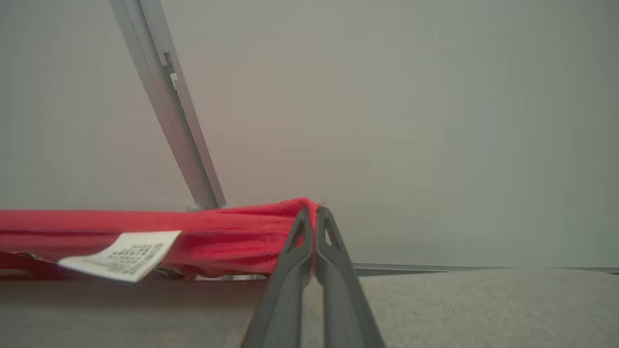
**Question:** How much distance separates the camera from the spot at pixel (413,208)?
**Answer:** around 42.0 cm

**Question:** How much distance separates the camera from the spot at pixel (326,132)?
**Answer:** around 35.9 cm

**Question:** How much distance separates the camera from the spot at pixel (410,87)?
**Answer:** around 31.3 cm

